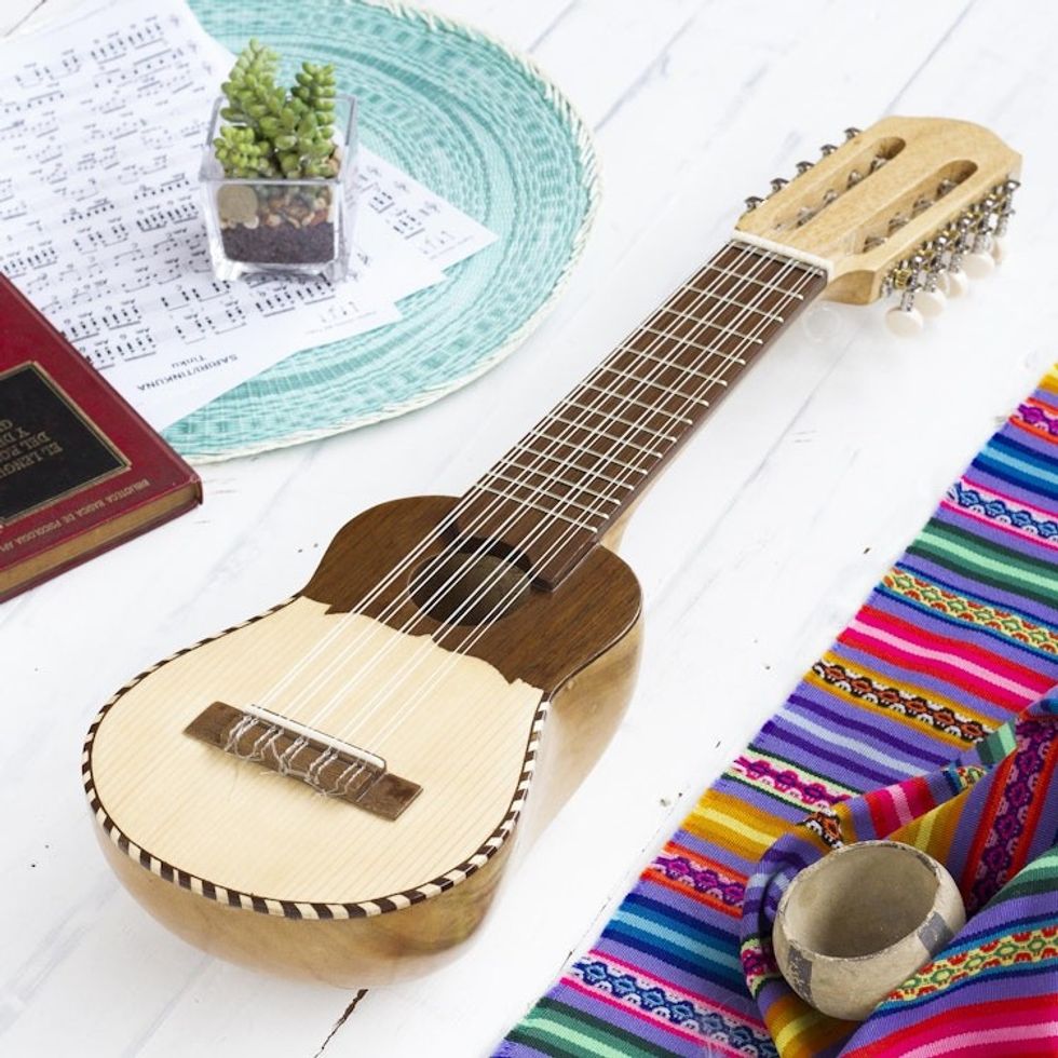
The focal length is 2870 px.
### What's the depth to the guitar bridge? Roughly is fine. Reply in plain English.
The guitar bridge is at a depth of 4ft.

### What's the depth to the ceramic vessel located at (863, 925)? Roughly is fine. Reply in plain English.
The ceramic vessel located at (863, 925) is at a depth of 4ft.

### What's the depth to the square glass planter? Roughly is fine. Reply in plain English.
The square glass planter is at a depth of 5ft.

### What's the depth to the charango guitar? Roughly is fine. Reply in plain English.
The charango guitar is at a depth of 5ft.

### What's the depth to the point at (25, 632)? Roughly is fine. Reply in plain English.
The point at (25, 632) is at a depth of 5ft.

